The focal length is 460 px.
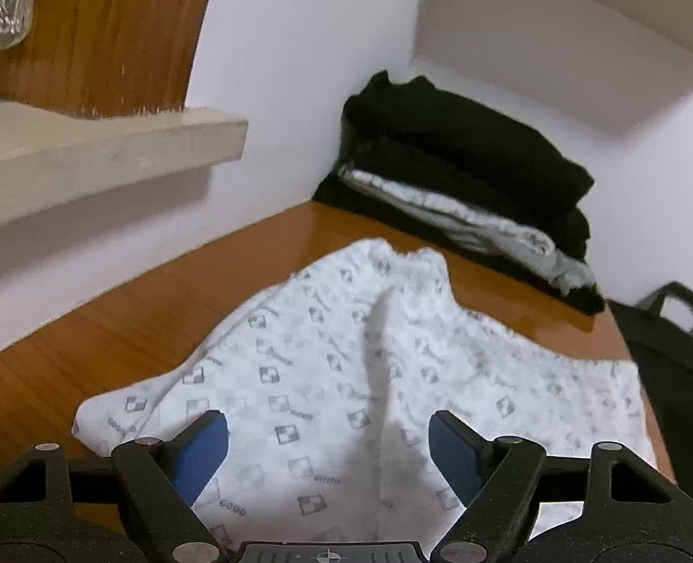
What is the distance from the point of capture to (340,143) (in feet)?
1.96

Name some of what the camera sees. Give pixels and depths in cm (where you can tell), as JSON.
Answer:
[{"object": "black bag", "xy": [678, 354], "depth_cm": 69.7}, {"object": "window sill", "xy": [13, 166]}, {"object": "wooden table", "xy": [13, 429], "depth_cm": 16.3}]

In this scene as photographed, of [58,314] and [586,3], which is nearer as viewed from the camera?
[58,314]

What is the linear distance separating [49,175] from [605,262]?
2.926ft

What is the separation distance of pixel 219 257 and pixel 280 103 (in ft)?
0.52

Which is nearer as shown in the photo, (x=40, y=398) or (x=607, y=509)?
(x=607, y=509)

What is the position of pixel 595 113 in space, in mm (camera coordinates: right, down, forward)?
(451, -308, 705)

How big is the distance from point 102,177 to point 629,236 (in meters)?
0.87

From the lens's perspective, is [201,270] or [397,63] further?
[397,63]

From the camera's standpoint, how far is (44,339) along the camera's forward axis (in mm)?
219

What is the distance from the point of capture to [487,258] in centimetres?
55.3

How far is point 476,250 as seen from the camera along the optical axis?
21.91 inches

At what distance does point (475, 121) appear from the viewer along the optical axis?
564 mm

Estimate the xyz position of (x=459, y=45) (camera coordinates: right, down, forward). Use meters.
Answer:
(0.208, -0.431, 0.742)

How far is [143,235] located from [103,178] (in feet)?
0.37

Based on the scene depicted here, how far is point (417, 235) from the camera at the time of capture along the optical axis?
1.867 feet

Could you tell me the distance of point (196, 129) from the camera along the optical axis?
24.1 cm

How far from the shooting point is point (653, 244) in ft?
2.45
